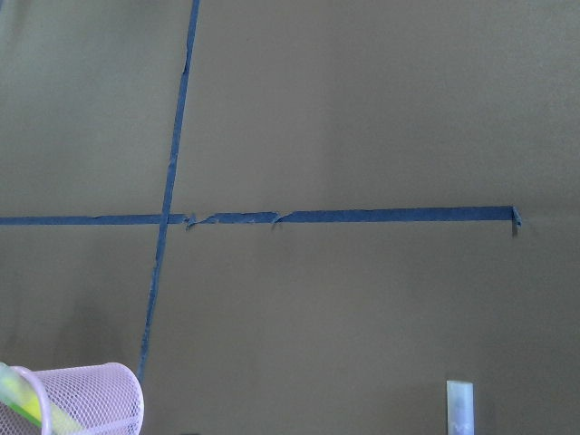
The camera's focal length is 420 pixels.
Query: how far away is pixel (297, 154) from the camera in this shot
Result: 37.1 cm
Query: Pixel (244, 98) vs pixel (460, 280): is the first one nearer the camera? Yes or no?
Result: No
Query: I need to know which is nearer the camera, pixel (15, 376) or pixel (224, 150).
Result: Pixel (15, 376)
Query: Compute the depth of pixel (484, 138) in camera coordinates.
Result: 30.8 cm
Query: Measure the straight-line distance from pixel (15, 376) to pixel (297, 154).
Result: 27.5 cm
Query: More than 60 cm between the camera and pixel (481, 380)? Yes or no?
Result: No
